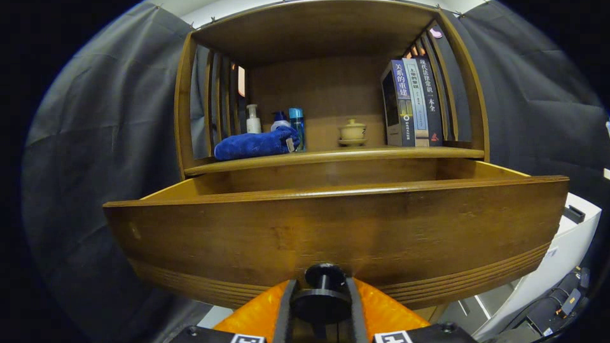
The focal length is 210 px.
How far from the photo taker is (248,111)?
2.208 feet

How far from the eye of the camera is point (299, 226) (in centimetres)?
12.6

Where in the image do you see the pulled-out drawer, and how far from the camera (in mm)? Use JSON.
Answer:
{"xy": [341, 236], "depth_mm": 123}

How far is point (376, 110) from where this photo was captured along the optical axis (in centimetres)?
66.4

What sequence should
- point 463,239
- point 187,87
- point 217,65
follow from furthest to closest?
point 217,65 → point 187,87 → point 463,239

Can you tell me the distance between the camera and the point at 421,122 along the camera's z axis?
0.398 metres

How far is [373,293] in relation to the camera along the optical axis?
9.9 cm

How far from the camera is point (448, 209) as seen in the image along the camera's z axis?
0.109m

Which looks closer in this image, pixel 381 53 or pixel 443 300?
pixel 443 300

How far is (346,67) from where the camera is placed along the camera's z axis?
2.143 feet

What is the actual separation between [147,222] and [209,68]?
0.501 metres

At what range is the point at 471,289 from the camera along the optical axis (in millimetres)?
111

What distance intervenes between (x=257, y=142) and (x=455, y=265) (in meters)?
0.421

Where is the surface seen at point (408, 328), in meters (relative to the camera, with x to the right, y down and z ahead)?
(0.045, 0.078, 0.055)

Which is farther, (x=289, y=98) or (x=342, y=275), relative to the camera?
(x=289, y=98)

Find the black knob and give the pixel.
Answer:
[322, 288]

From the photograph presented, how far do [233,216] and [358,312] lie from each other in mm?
104

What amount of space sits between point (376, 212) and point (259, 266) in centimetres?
9.8

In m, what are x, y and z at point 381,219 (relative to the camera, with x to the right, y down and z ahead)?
(0.048, 0.033, 0.117)
